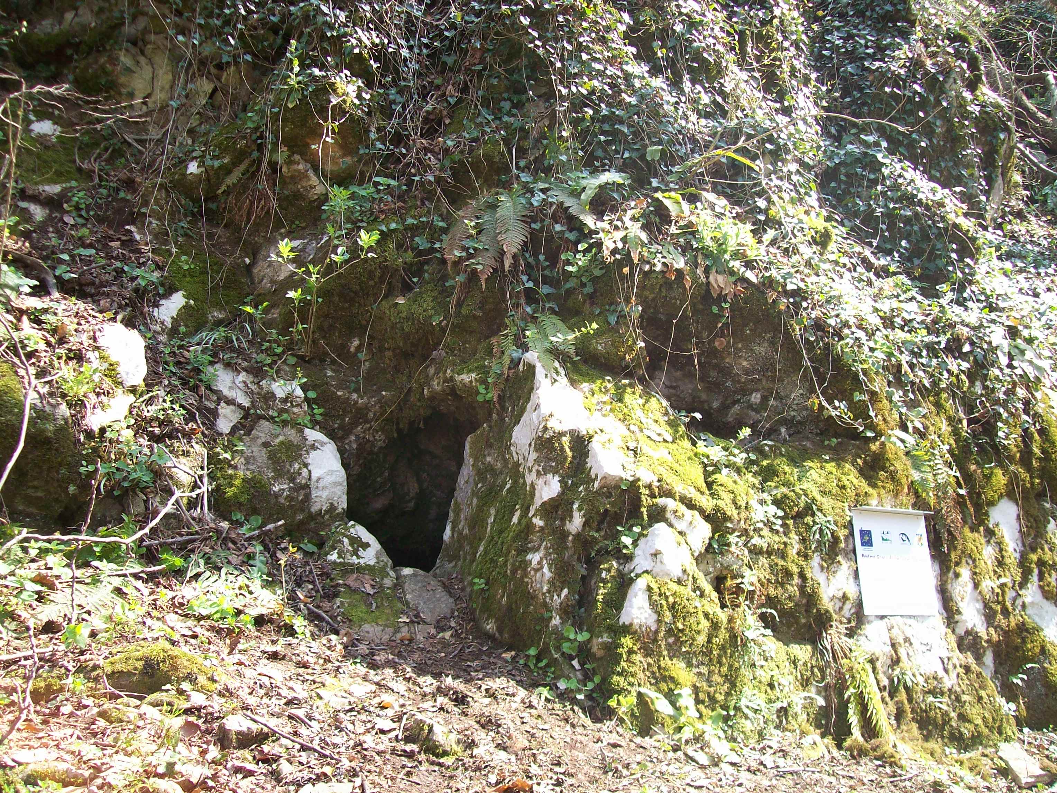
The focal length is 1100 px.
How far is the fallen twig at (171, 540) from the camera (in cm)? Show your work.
Opposite edges: (141, 543), (208, 534)
Physical size ≈ 30.3 cm
Size in pixels = √((208 - 141)² + (543 - 534)²) = 68 px
Depth = focal length · physical size / size in pixels = 1100 · 30.3 / 68 = 490.1 cm
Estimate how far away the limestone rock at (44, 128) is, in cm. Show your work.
Opposite edges: (28, 127), (60, 129)
Physical size ≈ 18.1 cm
Size in pixels = √((60 - 28)² + (129 - 127)²) = 32 px
Depth = focal length · physical size / size in pixels = 1100 · 18.1 / 32 = 622.2 cm
